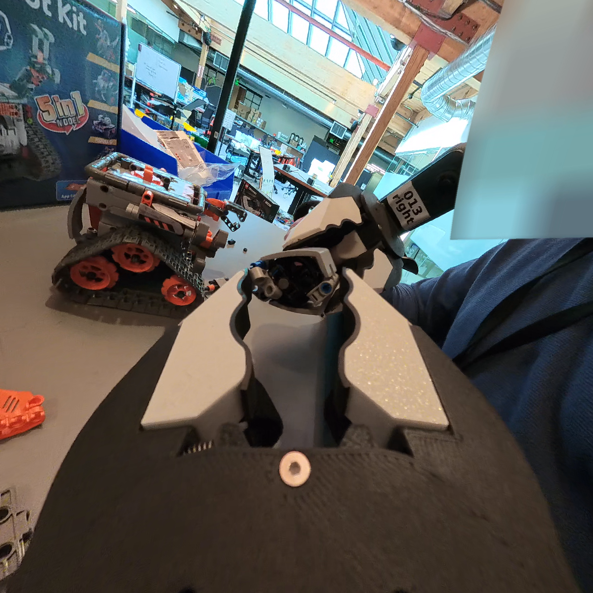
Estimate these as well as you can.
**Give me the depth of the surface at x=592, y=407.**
15.8 cm

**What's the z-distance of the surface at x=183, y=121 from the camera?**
266.4 cm

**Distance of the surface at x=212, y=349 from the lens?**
8.1 cm

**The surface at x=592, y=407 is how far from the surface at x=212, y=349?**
23.5 cm

